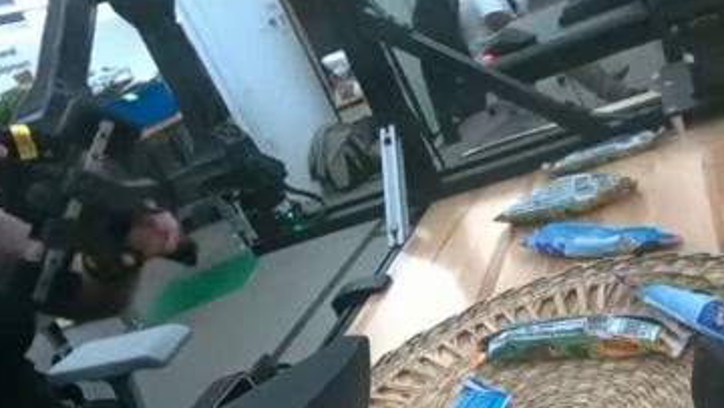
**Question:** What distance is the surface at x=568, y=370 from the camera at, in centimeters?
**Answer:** 37.2 cm.

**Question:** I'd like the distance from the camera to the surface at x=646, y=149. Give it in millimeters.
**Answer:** 659 mm.

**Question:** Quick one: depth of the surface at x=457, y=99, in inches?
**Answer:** 31.3 in.

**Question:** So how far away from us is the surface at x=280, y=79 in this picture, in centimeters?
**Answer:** 378.8 cm.

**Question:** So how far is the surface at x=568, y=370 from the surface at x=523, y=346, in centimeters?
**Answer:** 3.4 cm.

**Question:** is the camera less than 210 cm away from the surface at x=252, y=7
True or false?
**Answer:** False.

